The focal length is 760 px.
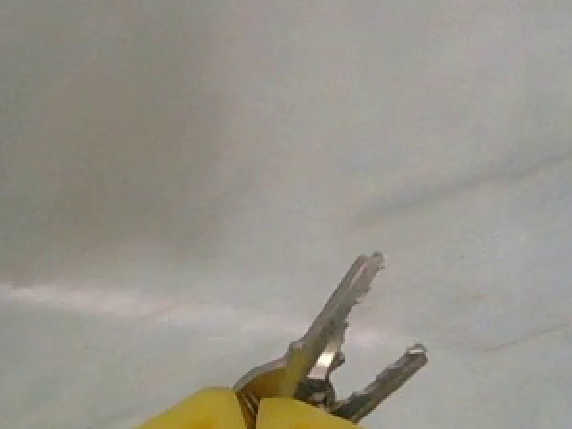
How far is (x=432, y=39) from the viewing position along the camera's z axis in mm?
121

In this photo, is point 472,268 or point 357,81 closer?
point 357,81

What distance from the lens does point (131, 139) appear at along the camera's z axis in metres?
0.113

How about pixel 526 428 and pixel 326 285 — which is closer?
pixel 326 285

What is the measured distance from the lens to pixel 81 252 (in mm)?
118

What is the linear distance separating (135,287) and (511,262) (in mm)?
69

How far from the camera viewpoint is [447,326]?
144mm

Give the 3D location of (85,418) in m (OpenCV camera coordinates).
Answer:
(-0.034, 0.034, 0.129)

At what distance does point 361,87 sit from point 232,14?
0.080ft

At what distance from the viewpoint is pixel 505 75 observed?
5.02 inches

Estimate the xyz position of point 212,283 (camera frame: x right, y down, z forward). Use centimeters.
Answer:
(-1.2, 1.1, 12.7)

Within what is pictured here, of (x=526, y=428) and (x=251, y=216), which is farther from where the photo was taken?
(x=526, y=428)

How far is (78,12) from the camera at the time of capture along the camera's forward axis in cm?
10.4

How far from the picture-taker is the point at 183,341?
0.129 metres

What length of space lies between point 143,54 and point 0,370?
0.056 m

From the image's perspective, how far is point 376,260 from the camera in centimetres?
13.2

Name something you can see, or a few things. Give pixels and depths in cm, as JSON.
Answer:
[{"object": "key", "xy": [338, 306], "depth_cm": 13.1}]
